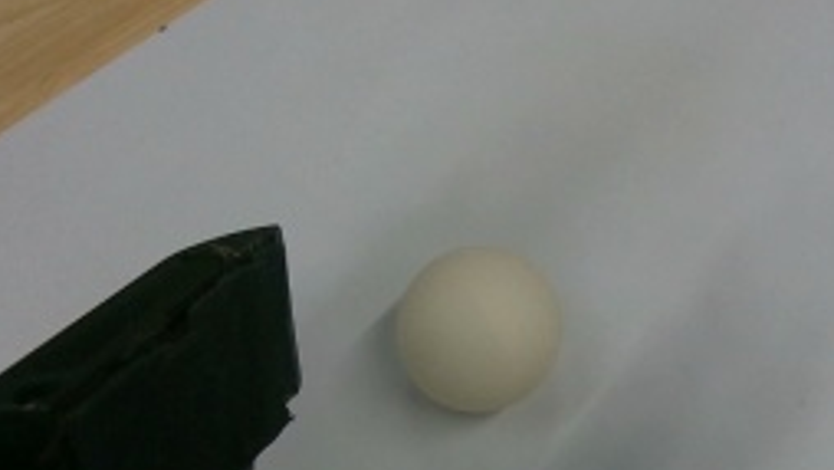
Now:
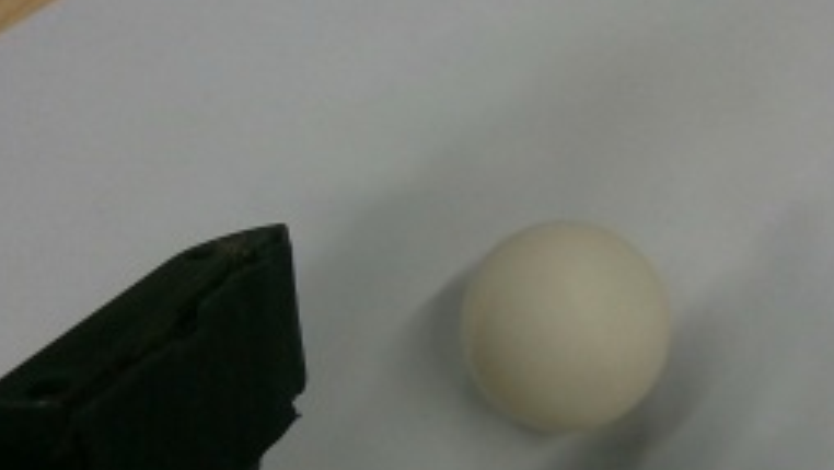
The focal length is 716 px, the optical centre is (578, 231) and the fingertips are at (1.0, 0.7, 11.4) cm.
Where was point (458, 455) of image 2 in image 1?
[406, 443]
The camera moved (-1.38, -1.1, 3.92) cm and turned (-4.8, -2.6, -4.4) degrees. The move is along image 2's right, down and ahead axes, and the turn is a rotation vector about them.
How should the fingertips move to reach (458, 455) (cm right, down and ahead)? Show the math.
In image 1: (406, 443)
Lens distortion: small
Without the rotation = (406, 443) rotated by (4.8, 2.6, 4.4) degrees = (430, 365)
Shift in y = 365 − 455 = -90 px
Pixels from centre = 365 − 231 = 134 px
Depth = (focal length × move down − pixels from centre × move ahead) / shift = (716 × (-1.1) − 134 × 3.92) / (-90) = (-787.6 − 525.28) / (-90) = -1312.88 / (-90) = 14.6 cm
Right of the camera = (x − centre x) × depth / focal length = (458 − 578) × 14.6 / 716 = -2.4 cm
Down from the camera = (y − centre y) × depth / focal length = (455 − 231) × 14.6 / 716 = 4.6 cm
From the fingertips = (right, down, depth) − fingertips = (-2.4, 4.6, 14.6) − (1.0, 0.7, 11.4) = (-3.4, 3.9, 3.2) cm
Would closing now pinch that exact spot? no
